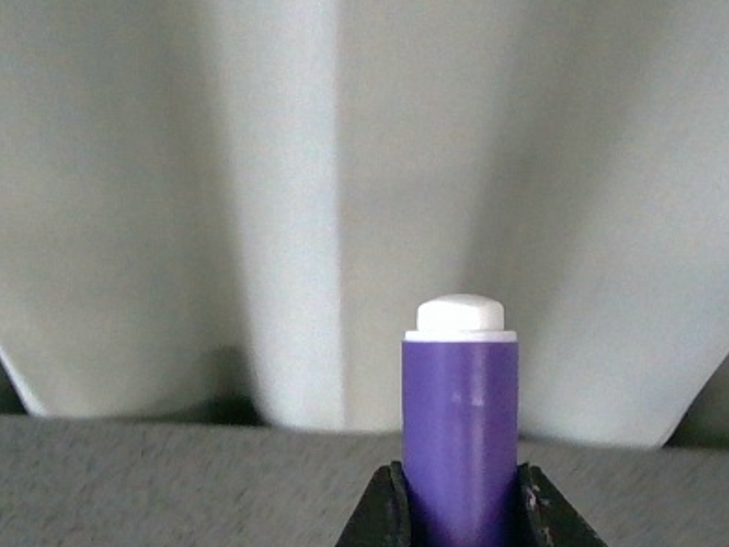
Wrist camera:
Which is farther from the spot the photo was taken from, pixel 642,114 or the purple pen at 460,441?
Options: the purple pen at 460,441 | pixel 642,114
pixel 642,114
